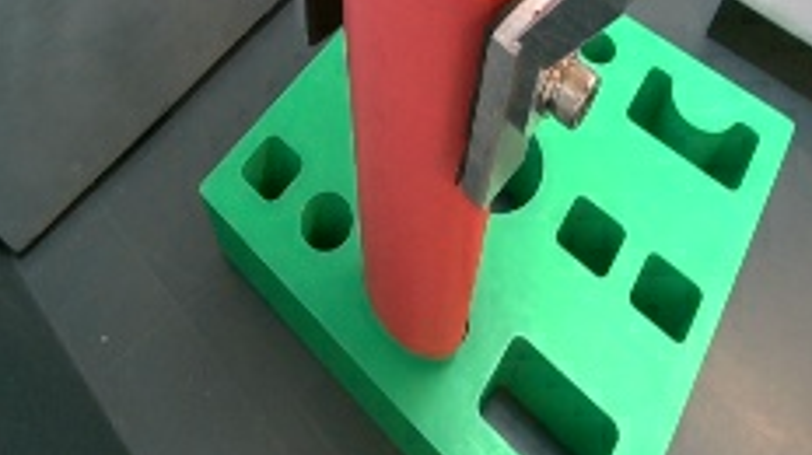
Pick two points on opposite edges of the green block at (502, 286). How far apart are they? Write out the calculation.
Real size ≈ 23.7 cm
Opposite edges: (380, 420), (704, 66)
Size in pixels = sqrt((704 - 380)^2 + (420 - 66)^2) = 480 px
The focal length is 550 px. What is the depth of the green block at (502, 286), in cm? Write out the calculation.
Distance from the camera = focal length * real size / size in pixels = 550 * 23.7 / 480 = 27.2 cm
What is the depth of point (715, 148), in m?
0.31
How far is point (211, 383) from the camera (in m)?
0.30
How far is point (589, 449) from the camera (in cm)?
25.9
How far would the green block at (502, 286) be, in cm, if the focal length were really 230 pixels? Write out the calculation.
Distance from the camera = focal length * real size / size in pixels = 230 * 23.7 / 480 = 11.4 cm
